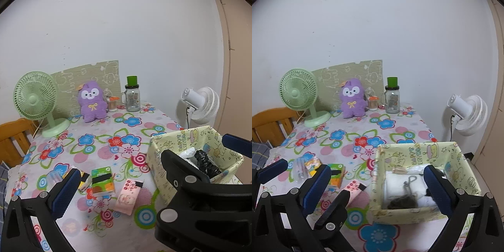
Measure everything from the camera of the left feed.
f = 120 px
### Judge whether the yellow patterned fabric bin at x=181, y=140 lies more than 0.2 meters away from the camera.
Yes.

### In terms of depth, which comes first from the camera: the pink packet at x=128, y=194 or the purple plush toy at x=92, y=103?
The pink packet.

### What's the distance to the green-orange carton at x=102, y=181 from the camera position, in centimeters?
Around 25.6 centimeters.

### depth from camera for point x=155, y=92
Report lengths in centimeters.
Around 78.3 centimeters.

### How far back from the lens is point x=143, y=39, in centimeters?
Around 58.9 centimeters.

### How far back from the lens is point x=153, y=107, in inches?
Around 26.7 inches.

